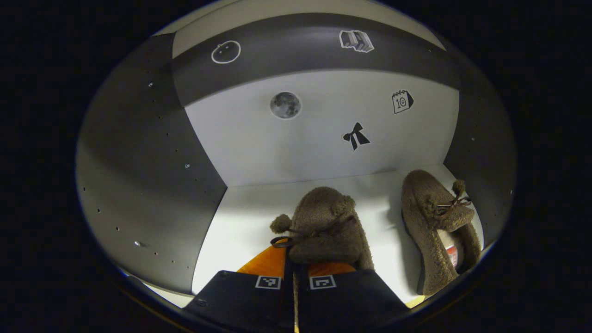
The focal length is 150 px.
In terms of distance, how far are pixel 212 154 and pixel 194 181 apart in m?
0.062

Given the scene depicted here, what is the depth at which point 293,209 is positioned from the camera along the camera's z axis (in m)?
0.221

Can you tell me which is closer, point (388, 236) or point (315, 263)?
point (315, 263)

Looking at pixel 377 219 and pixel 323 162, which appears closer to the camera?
pixel 377 219

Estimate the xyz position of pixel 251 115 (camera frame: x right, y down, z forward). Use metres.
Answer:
(-0.058, -0.080, 0.179)

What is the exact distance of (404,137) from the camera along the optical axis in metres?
0.188

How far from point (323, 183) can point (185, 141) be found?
24.3 cm

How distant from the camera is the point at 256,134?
0.653ft

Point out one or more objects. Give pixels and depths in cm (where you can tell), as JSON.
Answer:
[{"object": "brown fuzzy shoe", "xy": [321, 225]}, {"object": "white shelf", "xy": [240, 217], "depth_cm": 22.0}]

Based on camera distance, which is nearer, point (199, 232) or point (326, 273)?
point (326, 273)

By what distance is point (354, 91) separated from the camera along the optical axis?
0.495 ft

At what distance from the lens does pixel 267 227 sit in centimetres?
19.9

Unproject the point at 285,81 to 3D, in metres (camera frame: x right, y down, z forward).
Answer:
(-0.012, -0.117, 0.147)

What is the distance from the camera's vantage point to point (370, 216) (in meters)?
0.185

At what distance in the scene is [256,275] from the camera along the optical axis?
6.3 centimetres

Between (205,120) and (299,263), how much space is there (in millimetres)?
232

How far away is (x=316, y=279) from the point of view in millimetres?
61

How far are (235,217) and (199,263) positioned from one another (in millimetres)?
115
